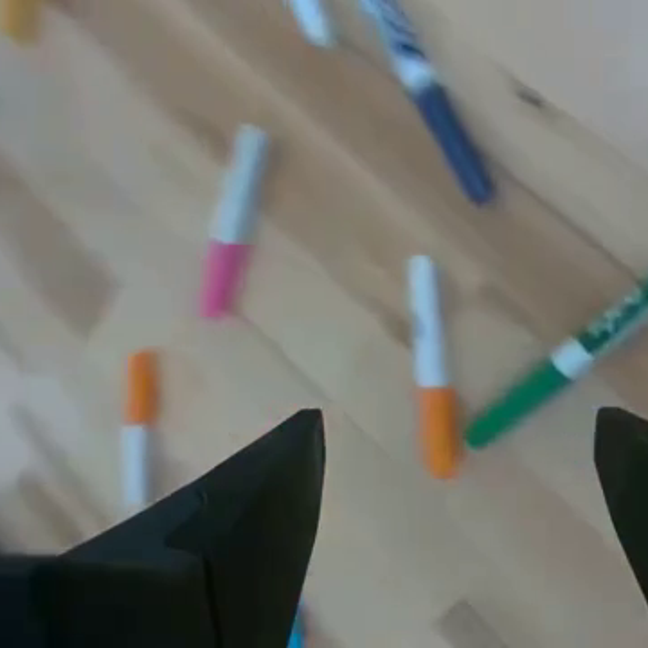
If you average the pixel positions of the blue marker located at (414, 72) and the slim pink-capped white marker located at (231, 231), is the result to the right or left of the slim pink-capped white marker located at (231, 231)? -> right
Looking from the camera, on which side of the slim pink-capped white marker located at (231, 231) would you fail to find the blue marker located at (414, 72), right or left? -> left
Reading the picture upward from its lower edge, which comes last, the blue marker located at (414, 72) or the slim pink-capped white marker located at (231, 231)? -> the blue marker
